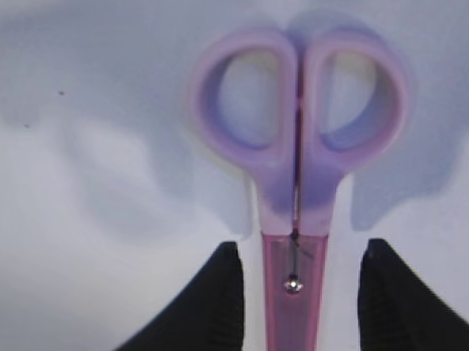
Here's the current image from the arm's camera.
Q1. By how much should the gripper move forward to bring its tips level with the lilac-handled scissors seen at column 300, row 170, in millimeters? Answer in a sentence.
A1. The remaining forward travel before the fingers are even with the lilac-handled scissors seen at column 300, row 170 is 16 mm.

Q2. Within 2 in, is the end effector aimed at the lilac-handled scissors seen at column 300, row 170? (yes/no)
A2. yes

